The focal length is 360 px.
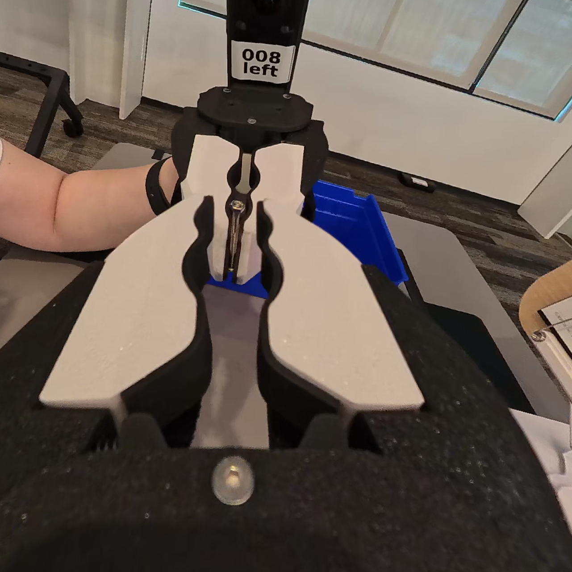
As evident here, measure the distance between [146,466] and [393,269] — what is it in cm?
47.3

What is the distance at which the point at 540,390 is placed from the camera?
22.58 inches

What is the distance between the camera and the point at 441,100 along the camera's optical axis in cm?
274.1

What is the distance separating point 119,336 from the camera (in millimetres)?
71

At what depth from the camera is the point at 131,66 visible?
2128 millimetres

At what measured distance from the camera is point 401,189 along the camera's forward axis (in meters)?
2.972

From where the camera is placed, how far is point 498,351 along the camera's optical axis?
23.67 inches

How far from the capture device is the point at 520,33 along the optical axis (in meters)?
2.509

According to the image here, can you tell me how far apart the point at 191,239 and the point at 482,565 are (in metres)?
0.081

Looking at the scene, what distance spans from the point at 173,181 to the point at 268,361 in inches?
10.80

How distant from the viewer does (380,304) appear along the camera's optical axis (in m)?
0.088

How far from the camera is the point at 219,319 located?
17.93 inches

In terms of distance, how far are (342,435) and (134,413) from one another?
3.4 cm

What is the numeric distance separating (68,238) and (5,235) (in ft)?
0.222

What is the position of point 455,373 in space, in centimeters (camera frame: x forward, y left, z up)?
(7.6, -3.0, -1.5)

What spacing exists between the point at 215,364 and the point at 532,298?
35.6 centimetres

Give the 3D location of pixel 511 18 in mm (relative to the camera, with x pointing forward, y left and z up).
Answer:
(2438, -1507, 1830)

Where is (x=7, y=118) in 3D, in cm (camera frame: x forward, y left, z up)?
(181.2, 168.0, 99.6)
